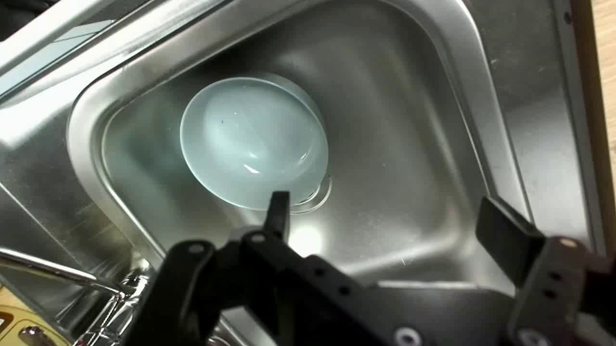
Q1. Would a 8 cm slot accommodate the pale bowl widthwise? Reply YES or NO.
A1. NO

